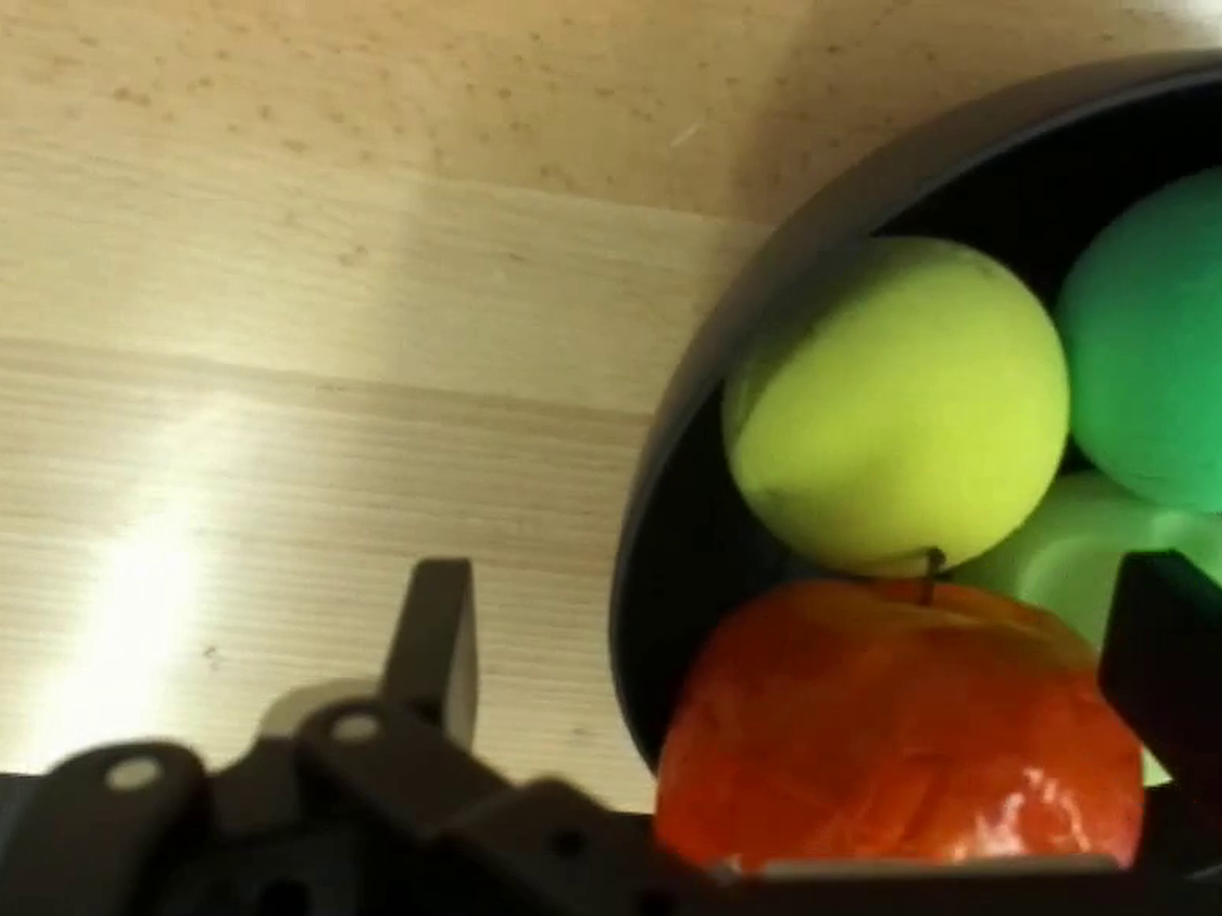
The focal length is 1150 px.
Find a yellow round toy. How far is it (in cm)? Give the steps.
Location: (899, 381)
Endpoints: (768, 527), (1040, 303)
Apparent size = √((1040 - 768)² + (527 - 303)²) = 352 px
Physical size ≈ 5.8 cm
Distance from the camera = focal length · physical size / apparent size = 1150 · 5.8 / 352 = 18.9 cm
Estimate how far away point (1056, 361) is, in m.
0.192
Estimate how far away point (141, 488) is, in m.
0.247
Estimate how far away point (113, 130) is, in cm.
20.2
